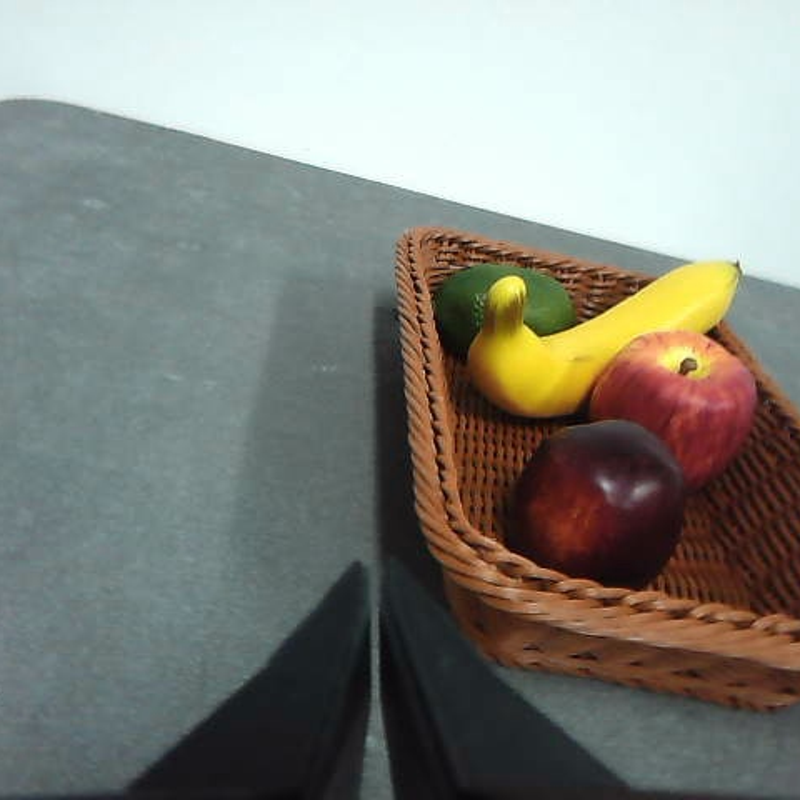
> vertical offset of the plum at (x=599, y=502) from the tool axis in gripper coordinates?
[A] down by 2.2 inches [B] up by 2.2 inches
A
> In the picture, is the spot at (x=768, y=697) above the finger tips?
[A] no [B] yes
A
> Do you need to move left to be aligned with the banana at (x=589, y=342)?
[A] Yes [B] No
B
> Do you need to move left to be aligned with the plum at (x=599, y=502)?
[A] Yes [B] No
B
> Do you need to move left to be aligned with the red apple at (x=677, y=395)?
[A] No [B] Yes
A
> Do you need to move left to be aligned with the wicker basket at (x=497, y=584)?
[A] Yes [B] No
B
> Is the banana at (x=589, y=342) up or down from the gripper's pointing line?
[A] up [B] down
B
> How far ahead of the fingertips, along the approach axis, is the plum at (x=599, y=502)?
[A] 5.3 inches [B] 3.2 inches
A
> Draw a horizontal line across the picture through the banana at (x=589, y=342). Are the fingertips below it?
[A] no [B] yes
B
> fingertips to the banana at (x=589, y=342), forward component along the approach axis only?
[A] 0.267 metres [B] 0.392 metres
A
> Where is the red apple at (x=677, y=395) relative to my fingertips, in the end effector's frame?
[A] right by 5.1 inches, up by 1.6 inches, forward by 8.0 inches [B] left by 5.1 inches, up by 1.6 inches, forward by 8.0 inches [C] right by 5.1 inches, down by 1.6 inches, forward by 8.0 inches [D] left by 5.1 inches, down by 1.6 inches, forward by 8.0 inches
C
